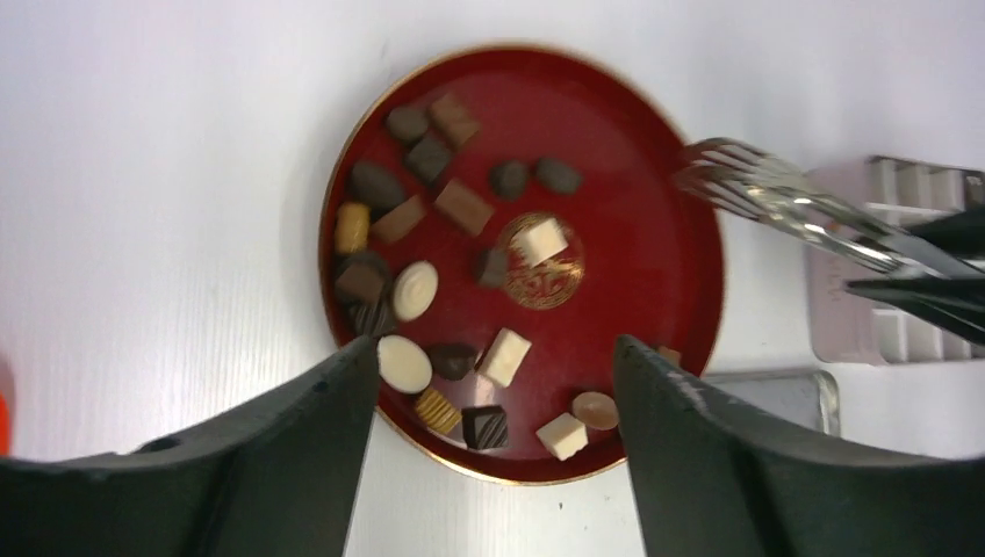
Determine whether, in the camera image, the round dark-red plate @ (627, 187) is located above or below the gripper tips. Above.
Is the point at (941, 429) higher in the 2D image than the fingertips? No.
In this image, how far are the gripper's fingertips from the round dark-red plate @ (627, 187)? 0.280 m.
